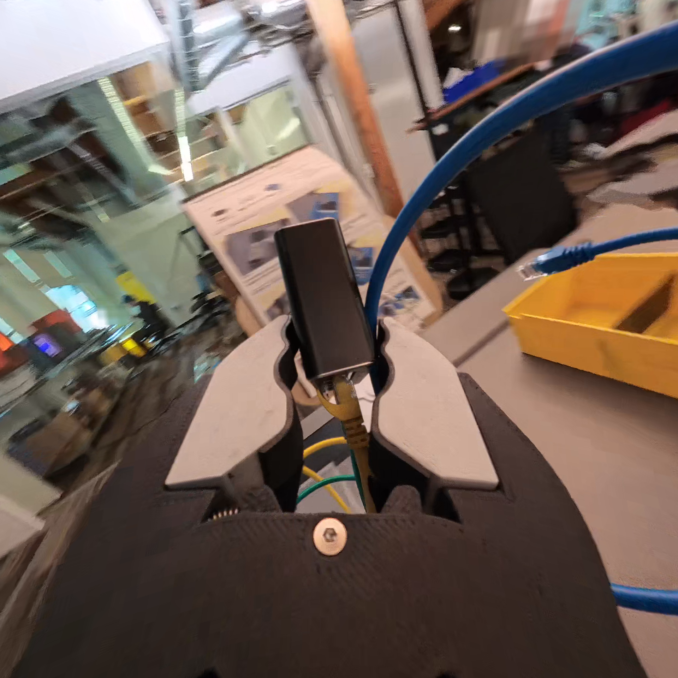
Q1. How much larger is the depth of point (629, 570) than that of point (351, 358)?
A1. 16.9 cm

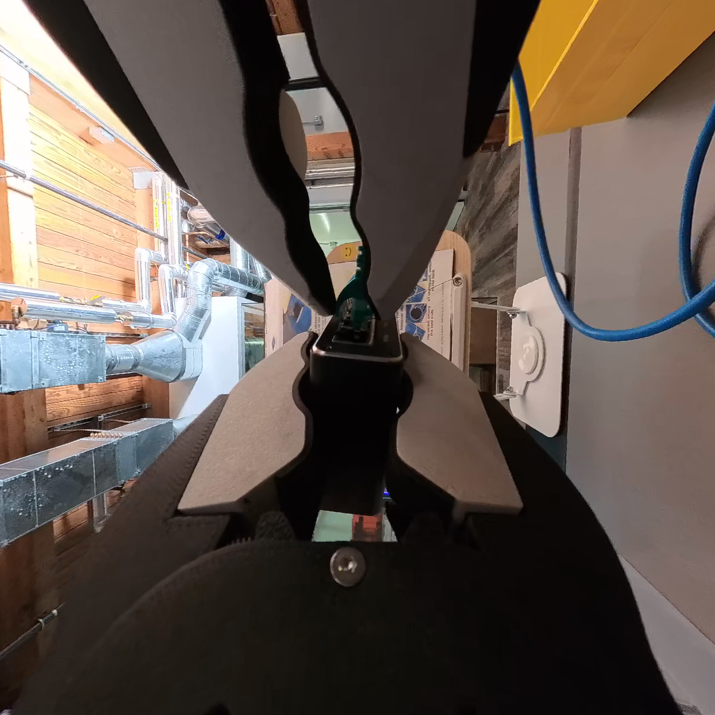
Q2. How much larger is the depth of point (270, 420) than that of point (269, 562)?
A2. 3.3 cm

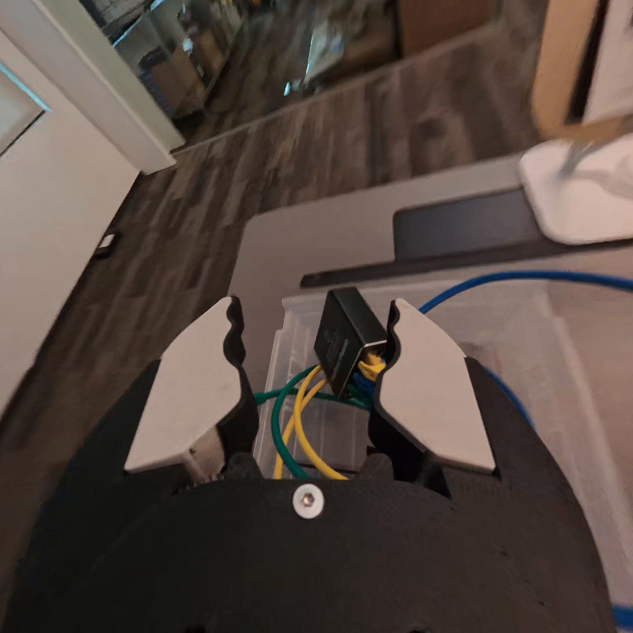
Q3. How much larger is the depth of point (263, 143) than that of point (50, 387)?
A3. 47.6 cm

